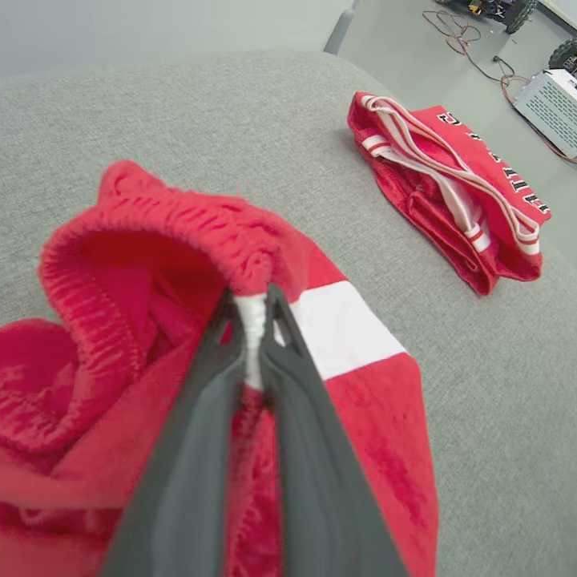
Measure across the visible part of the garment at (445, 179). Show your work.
Real size ≈ 18.7 cm
Edges: (362, 92), (538, 276)
Size in pixels = √((538 - 362)² + (276 - 92)²) = 255 px
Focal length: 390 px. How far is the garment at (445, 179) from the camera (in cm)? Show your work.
Distance from the camera = focal length · real size / size in pixels = 390 · 18.7 / 255 = 28.6 cm
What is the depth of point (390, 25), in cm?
176.5
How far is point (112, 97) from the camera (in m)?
0.280
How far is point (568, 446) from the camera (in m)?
0.252
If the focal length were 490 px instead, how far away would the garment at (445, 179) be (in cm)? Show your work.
Distance from the camera = focal length · real size / size in pixels = 490 · 18.7 / 255 = 35.9 cm
